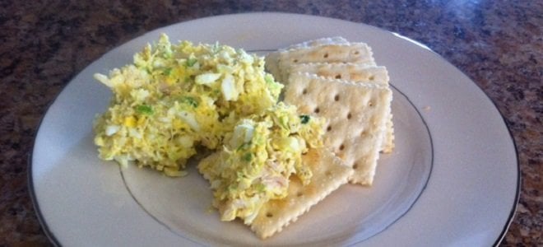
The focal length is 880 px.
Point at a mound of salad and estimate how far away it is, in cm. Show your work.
Location: (207, 120)
Edge pixels: (95, 77), (309, 171)
Span in pixels = √((309 - 95)² + (171 - 77)²) = 234 px
Real span ≈ 11.0 cm
Distance = focal length · real span / span in pixels = 880 · 11.0 / 234 = 41.4 cm
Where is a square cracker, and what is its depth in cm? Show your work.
Location: (345, 118)
Edge pixels: (299, 72), (378, 155)
Span in pixels = √((378 - 299)² + (155 - 72)²) = 115 px
Real span ≈ 5.7 cm
Distance = focal length · real span / span in pixels = 880 · 5.7 / 115 = 43.6 cm
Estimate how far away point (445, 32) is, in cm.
53.8
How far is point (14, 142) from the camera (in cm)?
44.2
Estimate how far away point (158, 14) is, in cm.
54.7
